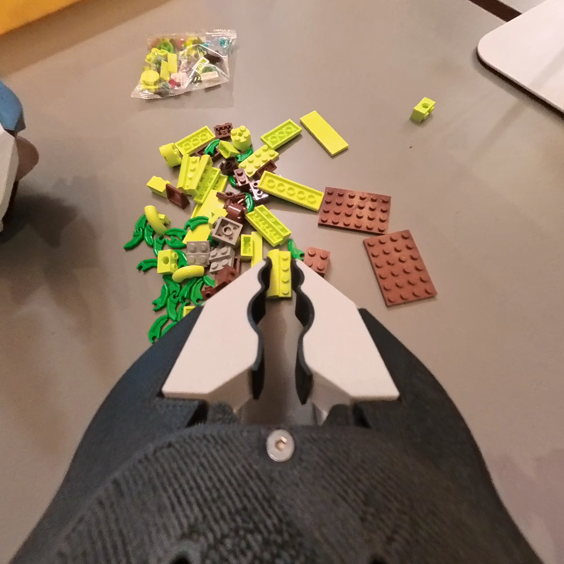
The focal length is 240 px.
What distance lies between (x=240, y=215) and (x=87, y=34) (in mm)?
318

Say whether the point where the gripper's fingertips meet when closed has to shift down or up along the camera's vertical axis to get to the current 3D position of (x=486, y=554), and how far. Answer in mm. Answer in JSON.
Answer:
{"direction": "down", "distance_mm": 57}

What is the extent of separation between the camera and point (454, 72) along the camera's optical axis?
0.21 meters

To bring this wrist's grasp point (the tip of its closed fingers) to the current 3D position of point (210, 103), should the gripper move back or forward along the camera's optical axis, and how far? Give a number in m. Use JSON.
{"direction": "forward", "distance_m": 0.067}

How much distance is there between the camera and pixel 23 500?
0.428 feet

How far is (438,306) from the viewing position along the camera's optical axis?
0.489 feet

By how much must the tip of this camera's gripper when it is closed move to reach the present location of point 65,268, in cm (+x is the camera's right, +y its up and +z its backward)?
(-16.0, -0.5, -2.2)

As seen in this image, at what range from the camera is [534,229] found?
16.0 cm

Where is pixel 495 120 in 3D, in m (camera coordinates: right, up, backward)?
(0.172, 0.131, -0.191)

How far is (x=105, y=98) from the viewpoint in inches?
9.12

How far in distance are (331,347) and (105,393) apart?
15.0cm

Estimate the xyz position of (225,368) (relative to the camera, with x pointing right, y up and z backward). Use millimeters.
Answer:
(-17, -26, -70)

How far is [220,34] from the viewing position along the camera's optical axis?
0.23 meters

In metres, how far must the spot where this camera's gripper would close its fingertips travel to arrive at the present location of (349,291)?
0.05

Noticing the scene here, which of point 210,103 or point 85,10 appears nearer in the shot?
point 210,103

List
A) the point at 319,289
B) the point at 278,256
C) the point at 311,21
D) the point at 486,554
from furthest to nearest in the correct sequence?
the point at 311,21 → the point at 278,256 → the point at 319,289 → the point at 486,554

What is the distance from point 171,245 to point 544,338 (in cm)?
24.3

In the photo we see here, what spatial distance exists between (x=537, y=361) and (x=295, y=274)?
0.15 meters

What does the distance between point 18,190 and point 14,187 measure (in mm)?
34

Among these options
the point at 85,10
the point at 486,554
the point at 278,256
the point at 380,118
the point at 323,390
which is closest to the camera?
the point at 486,554

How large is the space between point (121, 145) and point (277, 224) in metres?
0.17

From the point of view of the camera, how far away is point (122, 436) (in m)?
0.06

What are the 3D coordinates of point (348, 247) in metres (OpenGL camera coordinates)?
(0.047, 0.024, -0.166)

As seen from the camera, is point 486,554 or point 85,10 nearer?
point 486,554

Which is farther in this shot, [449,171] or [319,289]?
[449,171]

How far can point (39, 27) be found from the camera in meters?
0.28

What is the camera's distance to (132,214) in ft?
0.61
